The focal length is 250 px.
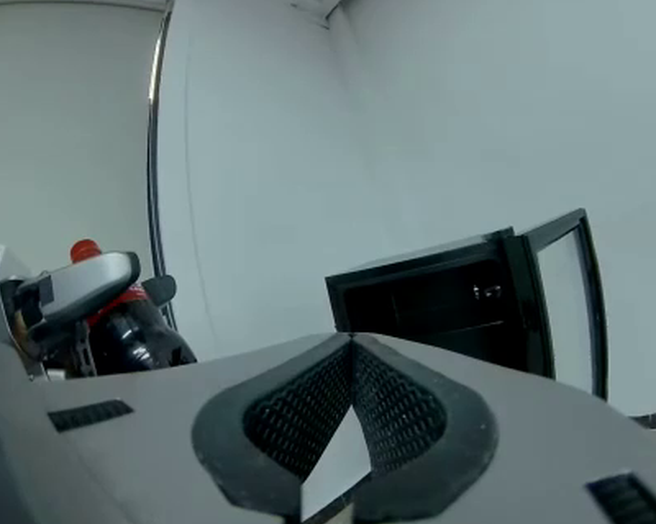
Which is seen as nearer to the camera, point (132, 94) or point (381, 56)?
point (132, 94)

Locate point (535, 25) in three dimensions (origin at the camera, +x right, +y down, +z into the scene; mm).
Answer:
(799, -881, 486)

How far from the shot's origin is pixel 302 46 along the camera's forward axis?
1.086m

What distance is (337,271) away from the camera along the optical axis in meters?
1.035

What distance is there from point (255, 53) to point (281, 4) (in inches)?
23.75

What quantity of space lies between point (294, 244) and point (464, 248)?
652 mm

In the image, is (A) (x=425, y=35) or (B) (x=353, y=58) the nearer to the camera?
(A) (x=425, y=35)

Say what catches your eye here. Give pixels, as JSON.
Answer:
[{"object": "door", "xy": [573, 293]}]

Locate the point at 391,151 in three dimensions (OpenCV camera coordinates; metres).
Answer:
(0.321, -0.562, 1.152)

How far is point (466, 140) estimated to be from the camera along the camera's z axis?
87.8 centimetres

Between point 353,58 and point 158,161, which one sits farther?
point 353,58

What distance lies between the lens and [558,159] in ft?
2.055

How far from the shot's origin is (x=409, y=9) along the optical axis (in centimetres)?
84.3

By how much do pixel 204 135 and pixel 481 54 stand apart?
1.184m

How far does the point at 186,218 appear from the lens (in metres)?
0.720

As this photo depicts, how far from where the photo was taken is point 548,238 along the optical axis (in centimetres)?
34.1

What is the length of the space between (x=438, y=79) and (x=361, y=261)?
93.7 cm

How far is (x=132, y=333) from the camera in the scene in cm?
15.8
